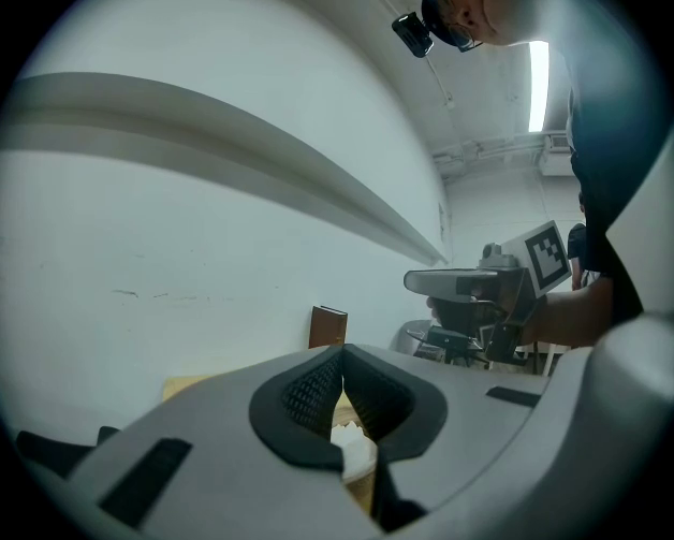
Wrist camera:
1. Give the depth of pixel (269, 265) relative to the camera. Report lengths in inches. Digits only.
20.9
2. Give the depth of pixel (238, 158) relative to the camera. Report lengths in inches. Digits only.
16.6
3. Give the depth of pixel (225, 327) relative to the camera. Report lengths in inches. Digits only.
16.7
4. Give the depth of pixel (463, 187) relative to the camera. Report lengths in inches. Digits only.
92.0
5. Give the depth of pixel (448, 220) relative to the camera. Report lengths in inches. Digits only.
95.1
